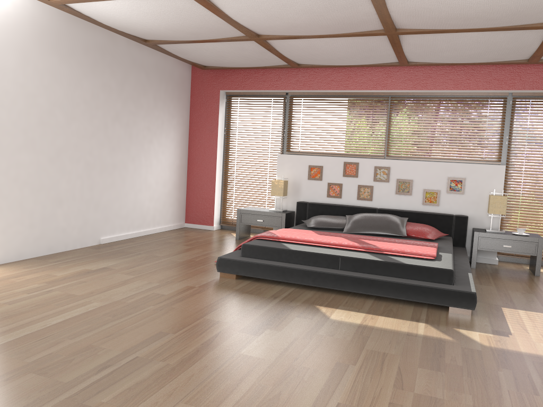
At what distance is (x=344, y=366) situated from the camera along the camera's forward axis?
8.30ft

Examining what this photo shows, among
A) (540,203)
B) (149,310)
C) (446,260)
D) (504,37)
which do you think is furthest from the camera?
(540,203)

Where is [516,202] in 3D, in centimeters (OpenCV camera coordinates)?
(307, -1, 589)

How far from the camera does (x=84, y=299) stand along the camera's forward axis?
343 cm

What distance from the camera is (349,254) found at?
414 centimetres

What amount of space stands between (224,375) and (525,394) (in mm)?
1491

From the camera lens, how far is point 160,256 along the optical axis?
5069 millimetres

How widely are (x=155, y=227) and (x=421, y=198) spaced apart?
3.60 m

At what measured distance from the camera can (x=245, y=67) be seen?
21.2 ft

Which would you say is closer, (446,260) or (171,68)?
(446,260)

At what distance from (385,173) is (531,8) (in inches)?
111

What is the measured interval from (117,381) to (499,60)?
5.10 m

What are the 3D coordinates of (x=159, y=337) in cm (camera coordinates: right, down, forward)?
(-67, 79, 279)

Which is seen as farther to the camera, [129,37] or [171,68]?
[171,68]

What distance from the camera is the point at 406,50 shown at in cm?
508

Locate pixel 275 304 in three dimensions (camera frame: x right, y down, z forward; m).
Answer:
(0.03, 0.77, 3.56)

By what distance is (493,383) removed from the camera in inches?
95.3

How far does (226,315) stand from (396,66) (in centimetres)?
426

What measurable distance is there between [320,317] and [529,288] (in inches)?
97.7

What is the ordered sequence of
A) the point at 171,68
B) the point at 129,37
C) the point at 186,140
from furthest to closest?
1. the point at 186,140
2. the point at 171,68
3. the point at 129,37

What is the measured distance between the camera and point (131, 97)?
587 centimetres

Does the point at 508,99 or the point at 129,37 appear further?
the point at 508,99

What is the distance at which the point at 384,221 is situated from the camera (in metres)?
5.41
